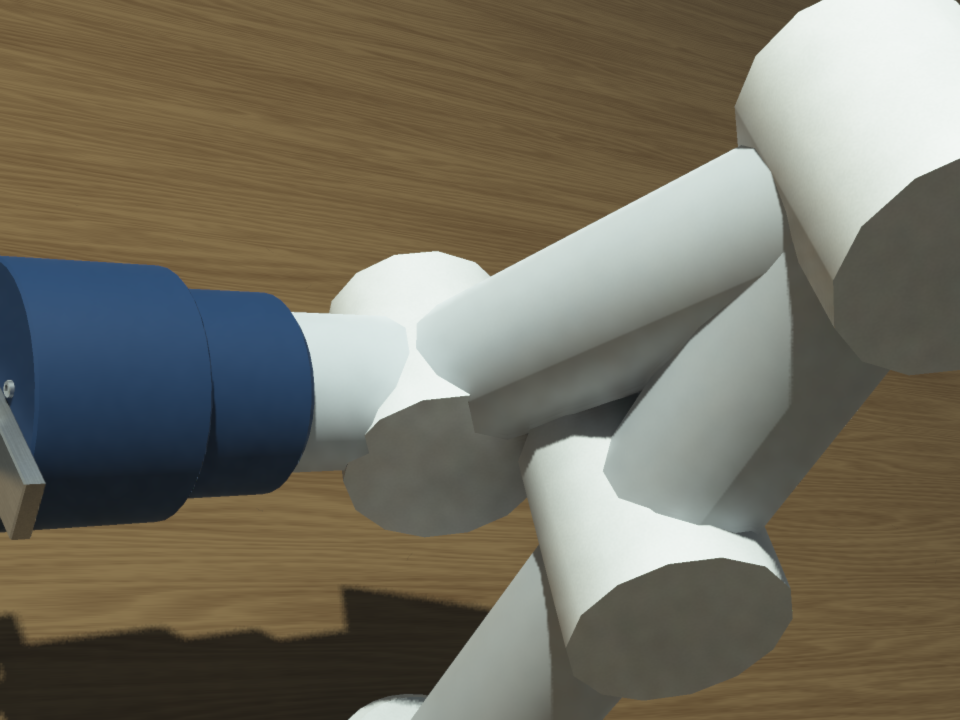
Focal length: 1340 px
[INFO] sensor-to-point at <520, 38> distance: 123.0 cm
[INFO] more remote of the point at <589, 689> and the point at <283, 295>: the point at <283, 295>
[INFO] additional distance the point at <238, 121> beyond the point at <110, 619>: 33.8 cm
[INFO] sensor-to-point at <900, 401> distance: 104.1 cm
